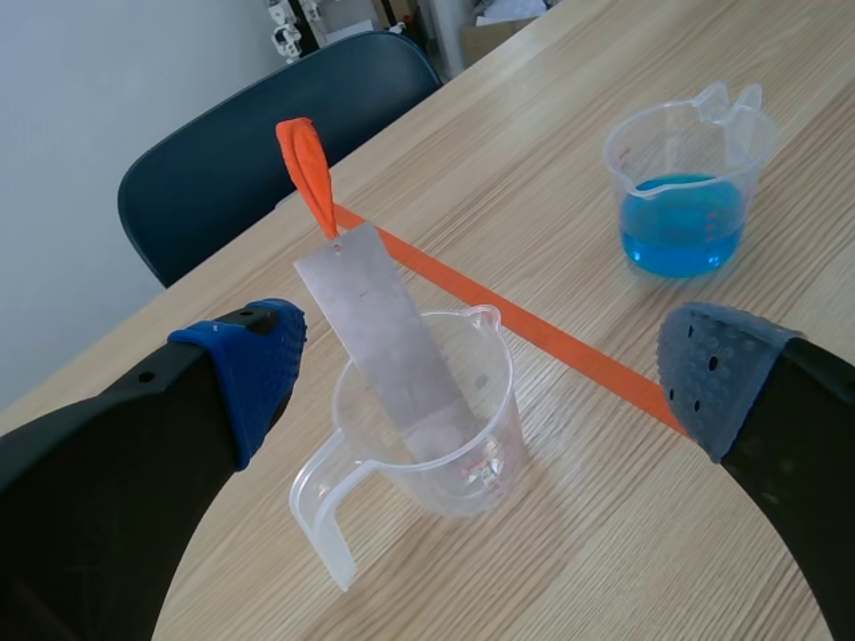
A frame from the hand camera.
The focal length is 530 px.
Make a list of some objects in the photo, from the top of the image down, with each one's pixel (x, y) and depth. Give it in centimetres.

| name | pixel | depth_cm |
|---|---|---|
| cardboard box | [477, 43] | 218.8 |
| orange ribbon loop | [305, 159] | 24.6 |
| clear plastic measuring cup | [686, 172] | 37.3 |
| dark blue chair | [205, 184] | 63.3 |
| blue liquid | [681, 233] | 31.9 |
| orange tape strip | [640, 391] | 31.1 |
| clear plastic measuring cup | [458, 470] | 23.4 |

